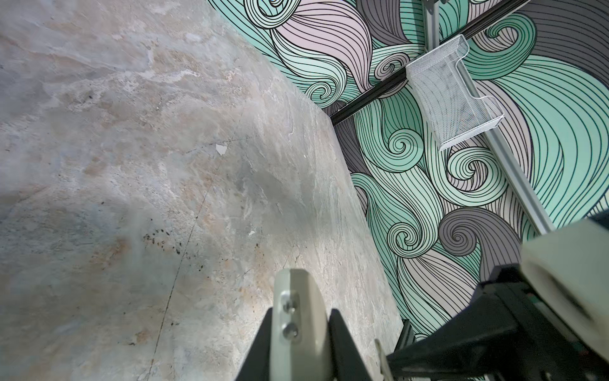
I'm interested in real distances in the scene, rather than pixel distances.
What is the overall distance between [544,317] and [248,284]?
23.2cm

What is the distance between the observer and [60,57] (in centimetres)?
17.6

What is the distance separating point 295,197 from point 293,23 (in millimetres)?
417

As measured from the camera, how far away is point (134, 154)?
19.5 cm

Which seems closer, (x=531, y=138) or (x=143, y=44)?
(x=143, y=44)

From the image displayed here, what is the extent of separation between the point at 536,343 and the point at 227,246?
0.792 ft

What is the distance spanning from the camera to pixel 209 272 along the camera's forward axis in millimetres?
212

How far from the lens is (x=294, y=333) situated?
69 mm

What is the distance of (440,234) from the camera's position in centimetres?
67.5

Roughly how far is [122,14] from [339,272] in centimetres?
47.6

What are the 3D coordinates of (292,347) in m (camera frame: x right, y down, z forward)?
(-0.002, 0.043, 0.065)

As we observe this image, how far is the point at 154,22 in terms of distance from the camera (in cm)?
27.6

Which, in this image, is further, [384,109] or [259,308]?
[384,109]

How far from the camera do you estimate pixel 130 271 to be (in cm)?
16.2

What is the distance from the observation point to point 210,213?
0.778ft

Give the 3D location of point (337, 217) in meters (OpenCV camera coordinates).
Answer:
(0.091, 0.050, 0.526)

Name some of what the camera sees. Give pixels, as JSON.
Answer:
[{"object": "clear holder", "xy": [451, 98]}]

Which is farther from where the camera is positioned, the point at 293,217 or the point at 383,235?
the point at 383,235
